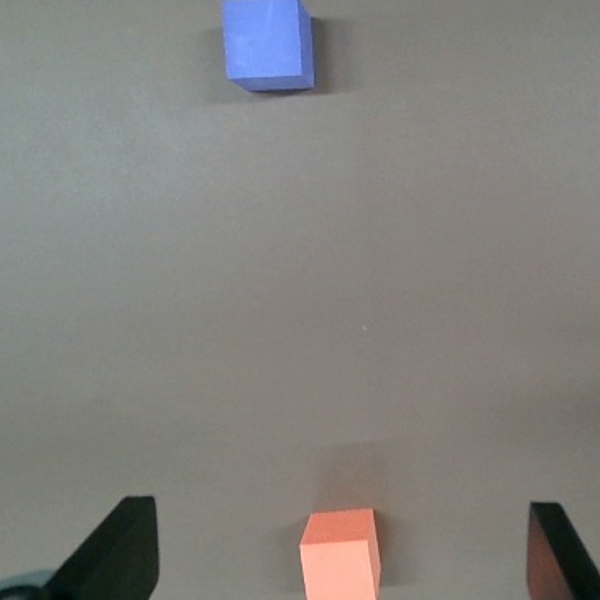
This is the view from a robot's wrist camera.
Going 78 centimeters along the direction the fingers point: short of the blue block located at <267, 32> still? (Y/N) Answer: N.
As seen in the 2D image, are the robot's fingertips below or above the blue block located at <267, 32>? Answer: Below.
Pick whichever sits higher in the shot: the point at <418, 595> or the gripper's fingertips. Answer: The gripper's fingertips.
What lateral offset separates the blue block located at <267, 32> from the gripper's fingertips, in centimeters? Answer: Left 8.1 centimeters.
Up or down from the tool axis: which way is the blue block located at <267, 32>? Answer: Up.
